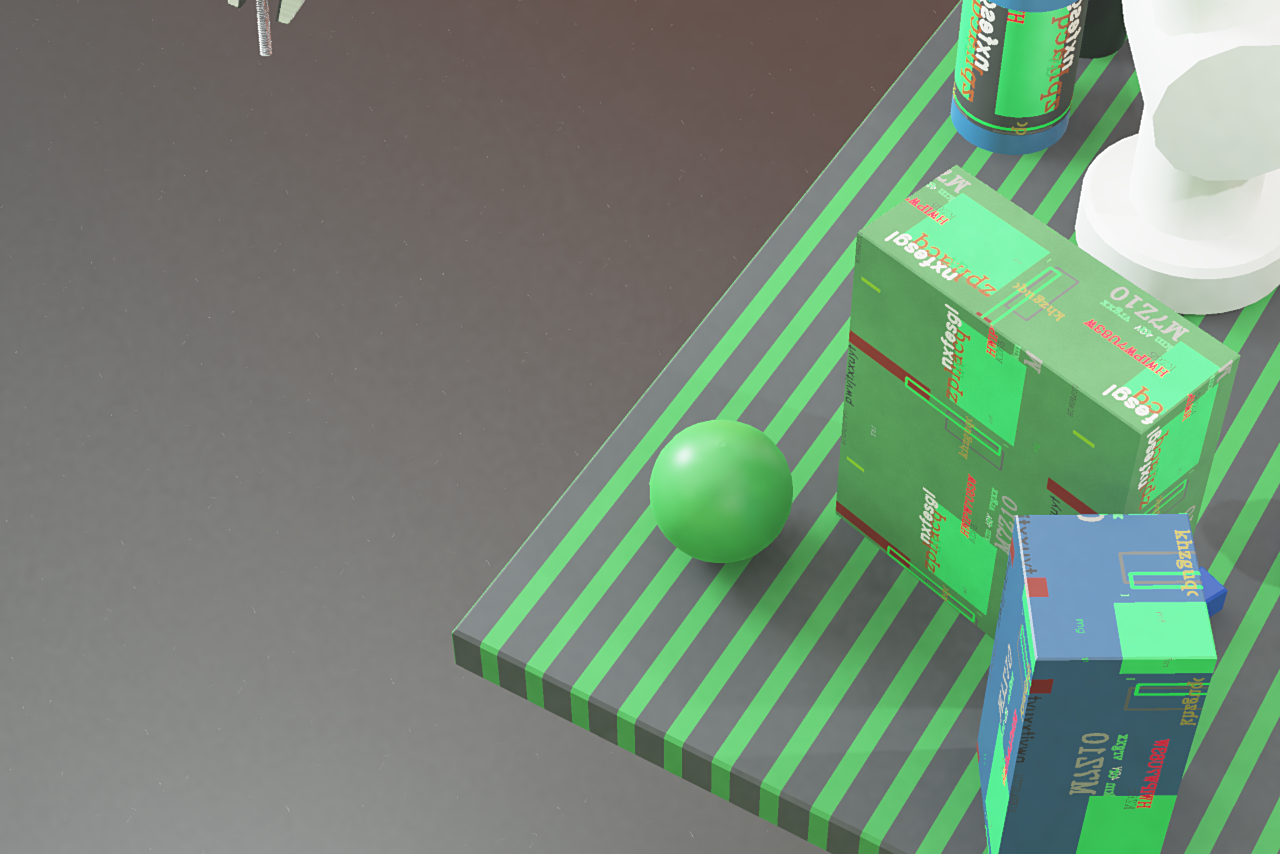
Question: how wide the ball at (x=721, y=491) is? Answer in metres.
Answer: approximately 0.068 m

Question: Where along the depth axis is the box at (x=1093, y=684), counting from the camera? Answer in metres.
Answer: approximately 0.930 m

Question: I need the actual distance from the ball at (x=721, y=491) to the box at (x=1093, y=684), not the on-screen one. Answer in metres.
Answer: approximately 0.245 m

